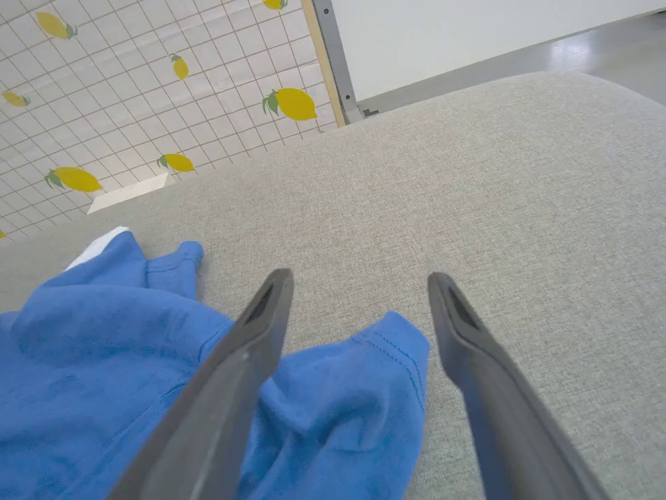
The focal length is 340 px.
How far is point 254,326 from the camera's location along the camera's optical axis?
85mm

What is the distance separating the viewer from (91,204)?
36.18 inches

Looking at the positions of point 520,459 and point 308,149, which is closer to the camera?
point 520,459

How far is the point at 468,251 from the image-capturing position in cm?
21.5

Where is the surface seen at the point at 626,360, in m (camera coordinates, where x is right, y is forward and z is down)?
(0.140, 0.155, 0.053)

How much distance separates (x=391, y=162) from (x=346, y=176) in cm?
4.2

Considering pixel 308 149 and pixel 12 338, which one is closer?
pixel 12 338

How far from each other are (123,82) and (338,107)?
0.47 meters

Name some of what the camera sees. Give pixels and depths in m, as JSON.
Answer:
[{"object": "garment", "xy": [113, 376], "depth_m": 0.207}]

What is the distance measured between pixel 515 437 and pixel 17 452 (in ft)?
0.80

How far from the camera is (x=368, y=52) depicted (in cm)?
91.9

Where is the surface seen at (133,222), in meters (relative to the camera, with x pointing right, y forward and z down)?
(-0.200, 0.352, -0.028)

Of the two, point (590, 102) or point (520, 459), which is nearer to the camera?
point (520, 459)

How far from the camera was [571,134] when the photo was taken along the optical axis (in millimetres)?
268

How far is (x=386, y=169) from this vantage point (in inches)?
11.63

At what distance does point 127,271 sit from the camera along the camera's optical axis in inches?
10.44

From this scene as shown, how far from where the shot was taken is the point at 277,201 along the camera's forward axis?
0.30m

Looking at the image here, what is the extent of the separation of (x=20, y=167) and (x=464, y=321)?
1.10 m
